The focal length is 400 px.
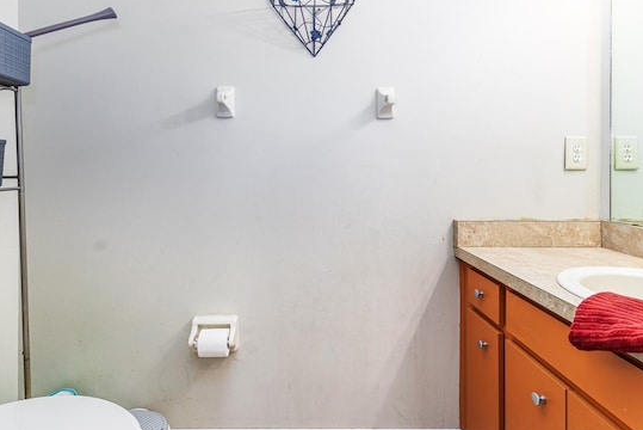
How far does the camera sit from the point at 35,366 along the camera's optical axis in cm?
149

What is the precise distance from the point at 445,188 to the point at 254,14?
3.17ft

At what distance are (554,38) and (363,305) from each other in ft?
4.01

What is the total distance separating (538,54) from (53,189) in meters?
1.90

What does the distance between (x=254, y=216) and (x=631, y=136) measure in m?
1.36

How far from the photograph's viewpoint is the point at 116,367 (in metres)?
1.51

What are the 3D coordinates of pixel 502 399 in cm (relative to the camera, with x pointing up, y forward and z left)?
(-56, 124, -55)

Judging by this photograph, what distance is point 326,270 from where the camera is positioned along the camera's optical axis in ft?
5.02

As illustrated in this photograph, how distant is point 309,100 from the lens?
1486 mm

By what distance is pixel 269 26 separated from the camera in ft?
4.82

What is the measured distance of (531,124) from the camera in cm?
153

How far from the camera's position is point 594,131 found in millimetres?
1536

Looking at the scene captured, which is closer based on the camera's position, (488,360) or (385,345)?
(488,360)

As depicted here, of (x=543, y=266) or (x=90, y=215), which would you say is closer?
(x=543, y=266)

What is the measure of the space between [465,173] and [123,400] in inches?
62.4

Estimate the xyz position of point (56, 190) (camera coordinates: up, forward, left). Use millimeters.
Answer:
(94, 1471, 1015)

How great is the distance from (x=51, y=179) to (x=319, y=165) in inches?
40.3

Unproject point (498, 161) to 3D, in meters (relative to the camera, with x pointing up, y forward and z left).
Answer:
(0.20, 1.53, -0.66)

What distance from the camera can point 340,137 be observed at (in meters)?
1.50

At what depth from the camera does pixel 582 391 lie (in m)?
0.88
